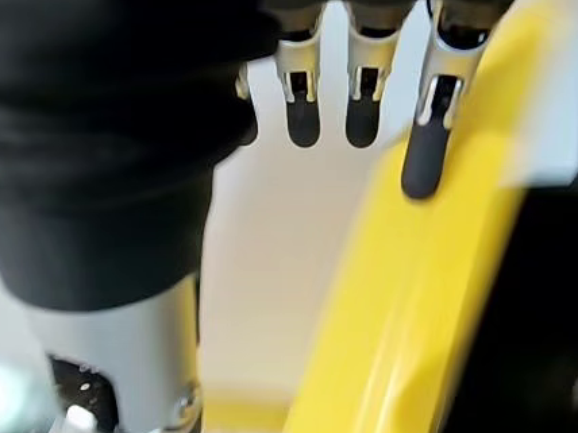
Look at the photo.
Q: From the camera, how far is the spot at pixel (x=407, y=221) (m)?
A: 0.150 meters
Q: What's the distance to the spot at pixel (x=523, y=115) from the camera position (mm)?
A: 143 millimeters
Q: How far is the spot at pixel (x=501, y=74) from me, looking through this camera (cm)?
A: 14.8 centimeters
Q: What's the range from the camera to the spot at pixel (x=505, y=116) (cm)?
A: 14.4 centimeters
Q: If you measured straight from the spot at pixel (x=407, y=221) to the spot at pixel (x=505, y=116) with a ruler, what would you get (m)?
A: 0.048 meters
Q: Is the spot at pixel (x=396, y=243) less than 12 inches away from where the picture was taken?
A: Yes
